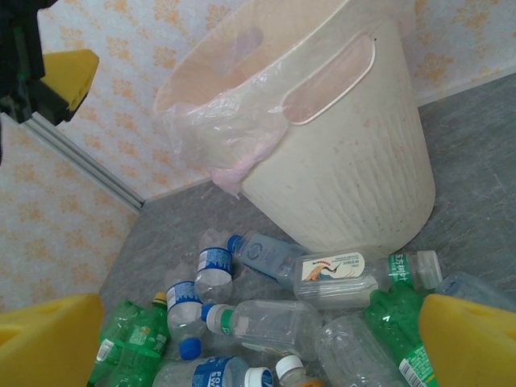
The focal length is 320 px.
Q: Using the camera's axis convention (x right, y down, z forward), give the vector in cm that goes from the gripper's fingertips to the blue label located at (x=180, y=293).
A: (-13.0, 13.0, 41.0)
